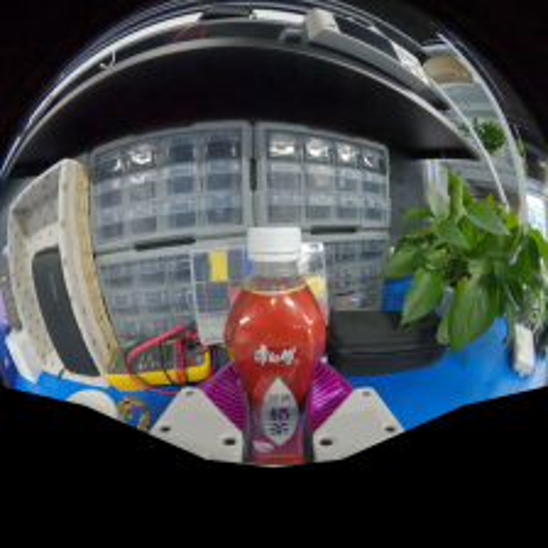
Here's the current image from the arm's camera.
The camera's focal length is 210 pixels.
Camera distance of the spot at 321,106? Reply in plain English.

The camera is separated from the spot at 321,106 by 0.306 metres.

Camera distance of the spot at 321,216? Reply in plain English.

The camera is separated from the spot at 321,216 by 0.349 metres.

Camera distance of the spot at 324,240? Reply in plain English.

The camera is separated from the spot at 324,240 by 0.359 metres.

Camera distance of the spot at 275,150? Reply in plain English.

The camera is separated from the spot at 275,150 by 0.296 metres.

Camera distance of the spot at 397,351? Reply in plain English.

The camera is separated from the spot at 397,351 by 0.246 metres.

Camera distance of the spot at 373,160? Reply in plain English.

The camera is separated from the spot at 373,160 by 0.344 metres.

